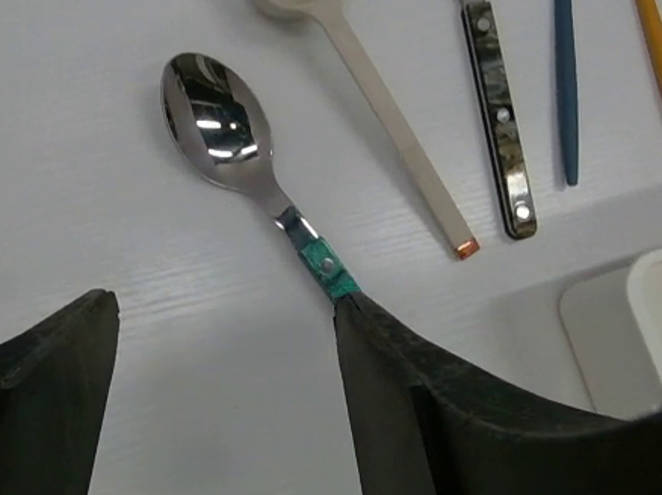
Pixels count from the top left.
The distance separating the teal-handled knife near <566, 98> from the fingertips is 22.1 centimeters.
For alignment with the marbled teal handle near <502, 129>, the direction of travel is right.
The gripper's remaining advance to be level with the silver spoon near <216, 119> is 11.2 centimeters.
The forward distance from the fingertips along the gripper's pointing direction to the marbled teal handle near <502, 129> is 12.9 centimeters.
The off-center distance of the silver spoon near <216, 119> from the gripper centerline is 0.7 centimeters to the left.
